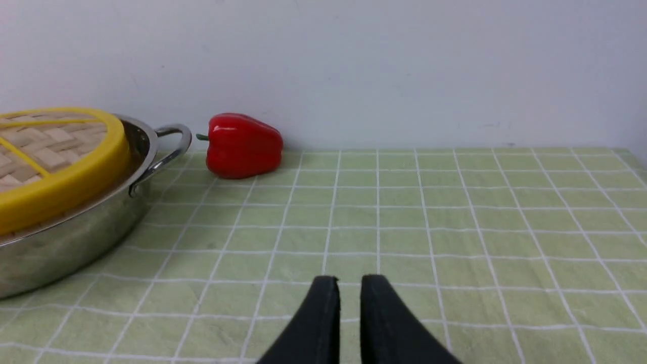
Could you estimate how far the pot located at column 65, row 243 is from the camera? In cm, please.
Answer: It's about 33.2 cm away.
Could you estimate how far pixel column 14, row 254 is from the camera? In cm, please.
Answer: It's about 30.8 cm away.
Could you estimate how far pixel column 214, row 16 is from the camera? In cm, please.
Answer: It's about 49.5 cm away.
